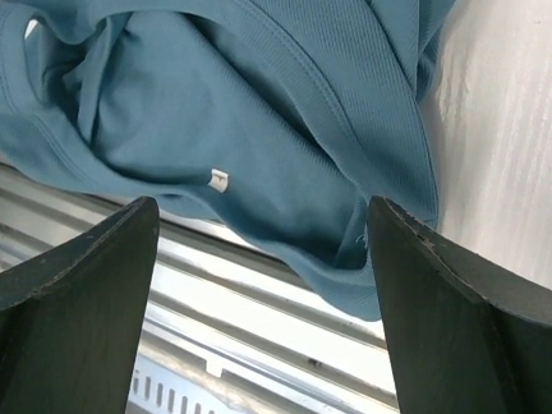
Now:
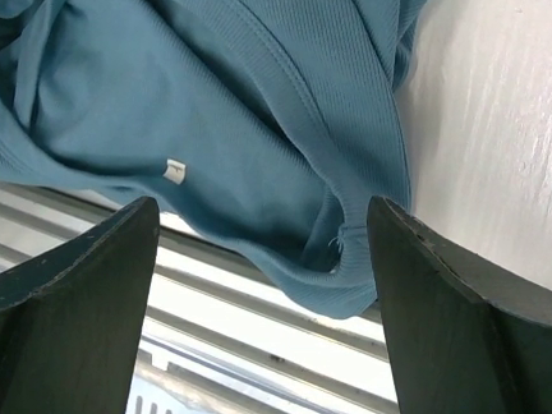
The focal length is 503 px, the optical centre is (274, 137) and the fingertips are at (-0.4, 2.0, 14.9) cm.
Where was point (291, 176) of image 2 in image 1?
[324, 182]
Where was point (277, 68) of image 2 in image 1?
[308, 80]
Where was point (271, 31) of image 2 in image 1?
[302, 47]
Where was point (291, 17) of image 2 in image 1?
[320, 33]
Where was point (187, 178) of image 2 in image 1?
[229, 186]
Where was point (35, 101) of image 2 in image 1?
[95, 117]
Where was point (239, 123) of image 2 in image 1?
[275, 133]
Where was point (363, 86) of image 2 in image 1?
[388, 95]
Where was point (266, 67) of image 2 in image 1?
[298, 79]
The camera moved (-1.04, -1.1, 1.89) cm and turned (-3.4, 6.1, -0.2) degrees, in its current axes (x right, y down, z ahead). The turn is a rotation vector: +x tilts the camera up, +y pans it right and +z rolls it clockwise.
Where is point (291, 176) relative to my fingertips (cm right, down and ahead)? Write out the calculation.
In image 1: (324, 182)
Lens distortion: small
With the camera's turn undone = (324, 182) rotated by (3.4, -6.1, 0.2) degrees = (270, 152)
Shift in y = 152 − 176 = -24 px
Pixels from centre = 152 − 137 = 15 px
Depth = (focal length × move down − pixels from centre × move ahead) / shift = (503 × (-1.1) − 15 × 1.89) / (-24) = (-553.3 − 28.35) / (-24) = -581.65 / (-24) = 24.2 cm
Right of the camera = (x − centre x) × depth / focal length = (291 − 274) × 24.2 / 503 = 0.8 cm
Down from the camera = (y − centre y) × depth / focal length = (176 − 137) × 24.2 / 503 = 1.9 cm
Offset = (right, down, depth) − fingertips = (0.8, 1.9, 24.2) − (-0.4, 2.0, 14.9) = (1.2, -0.1, 9.3) cm
Between the fingers? no
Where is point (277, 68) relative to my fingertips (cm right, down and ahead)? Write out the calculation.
In image 1: (308, 80)
Lens distortion: small
With the camera's turn undone = (308, 80) rotated by (3.4, -6.1, 0.2) degrees = (255, 50)
Shift in x = 255 − 277 = -22 px
Pixels from centre = 255 − 274 = -19 px
Depth = (focal length × move right − pixels from centre × move ahead) / shift = (503 × (-1.04) − (-19) × 1.89) / (-22) = (-523.12 − (-35.91)) / (-22) = -487.21 / (-22) = 22.1 cm
Right of the camera = (x − centre x) × depth / focal length = (277 − 274) × 22.1 / 503 = 0.1 cm
Down from the camera = (y − centre y) × depth / focal length = (68 − 137) × 22.1 / 503 = -3.0 cm
Offset = (right, down, depth) − fingertips = (0.1, -3.0, 22.1) − (-0.4, 2.0, 14.9) = (0.5, -5.0, 7.2) cm
Between the fingers? no
